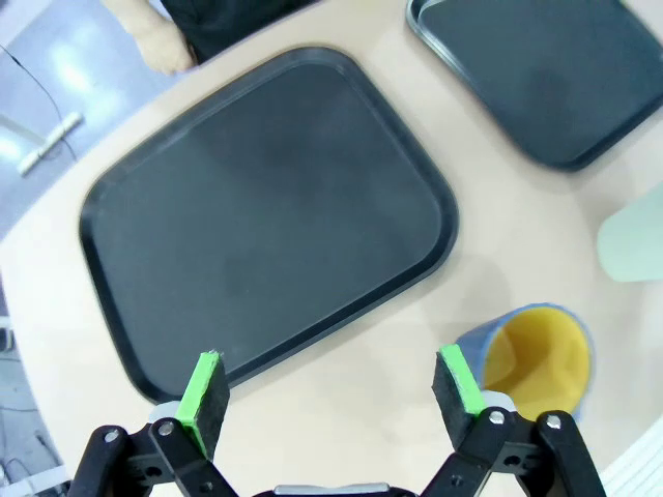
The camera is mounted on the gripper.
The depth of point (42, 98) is 156 cm.
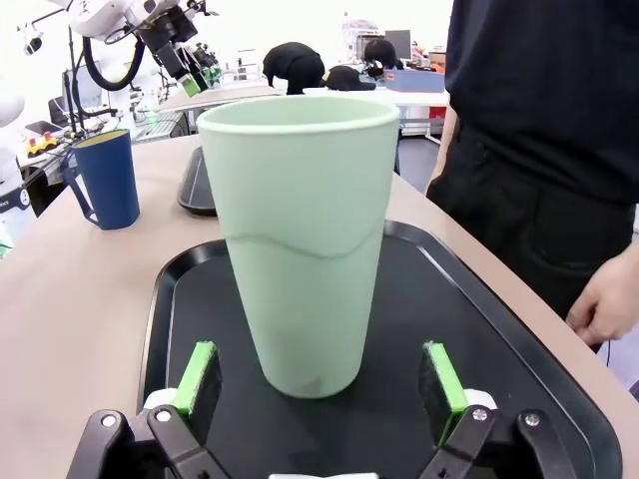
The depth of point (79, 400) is 20 cm.
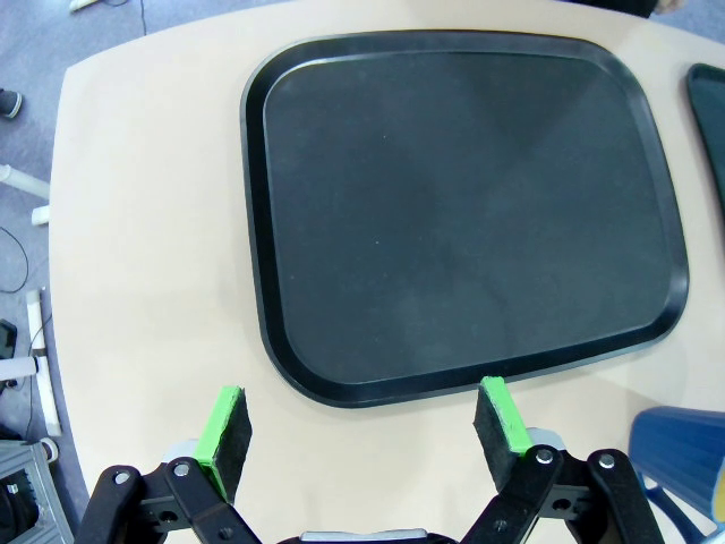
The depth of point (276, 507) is 26 cm.
